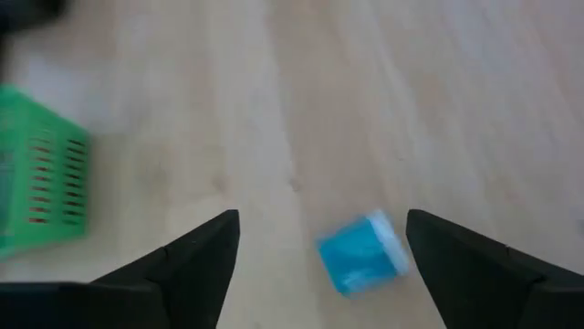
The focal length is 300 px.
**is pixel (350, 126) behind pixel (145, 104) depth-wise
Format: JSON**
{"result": false}

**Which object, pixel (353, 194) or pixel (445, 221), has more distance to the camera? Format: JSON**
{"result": "pixel (353, 194)"}

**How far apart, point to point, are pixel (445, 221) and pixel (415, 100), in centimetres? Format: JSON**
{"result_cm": 8.6}

